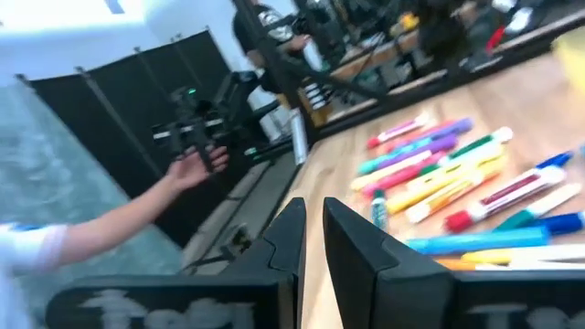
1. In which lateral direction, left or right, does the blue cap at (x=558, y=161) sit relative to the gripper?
right
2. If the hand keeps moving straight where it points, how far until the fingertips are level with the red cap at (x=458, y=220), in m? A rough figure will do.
0.17 m
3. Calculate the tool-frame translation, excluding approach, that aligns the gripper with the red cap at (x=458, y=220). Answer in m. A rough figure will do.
right by 0.16 m, then down by 0.10 m
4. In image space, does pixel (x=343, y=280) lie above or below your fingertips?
below
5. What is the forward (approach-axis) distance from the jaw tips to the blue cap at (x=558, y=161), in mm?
196 mm
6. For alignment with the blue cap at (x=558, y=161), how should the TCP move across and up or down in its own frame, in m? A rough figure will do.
right by 0.27 m, then down by 0.05 m
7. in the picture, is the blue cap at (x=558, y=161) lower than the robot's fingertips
no
